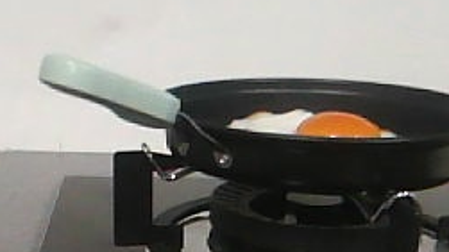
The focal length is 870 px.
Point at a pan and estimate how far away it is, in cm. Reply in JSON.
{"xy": [437, 151], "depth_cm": 37.1}
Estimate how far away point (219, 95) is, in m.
0.499
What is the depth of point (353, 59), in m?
0.710
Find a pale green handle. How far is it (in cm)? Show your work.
Location: (140, 102)
Endpoints: (40, 67), (176, 116)
Span in the image = sqrt((176 - 40)^2 + (116 - 67)^2) = 145 px
Actual span ≈ 6.1 cm
Distance = focal length * actual span / span in the image = 870 * 6.1 / 145 = 36.6 cm
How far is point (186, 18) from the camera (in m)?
0.698
